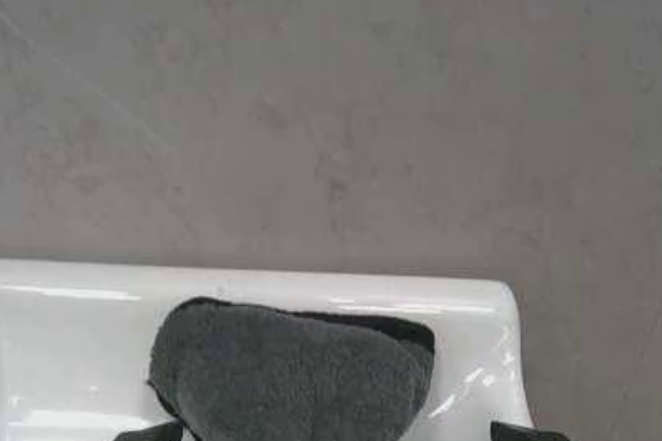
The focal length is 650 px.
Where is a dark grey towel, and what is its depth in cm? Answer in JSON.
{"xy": [298, 400], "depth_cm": 22.0}
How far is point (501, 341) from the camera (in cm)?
26.9
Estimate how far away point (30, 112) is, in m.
0.250
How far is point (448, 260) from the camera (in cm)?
28.7
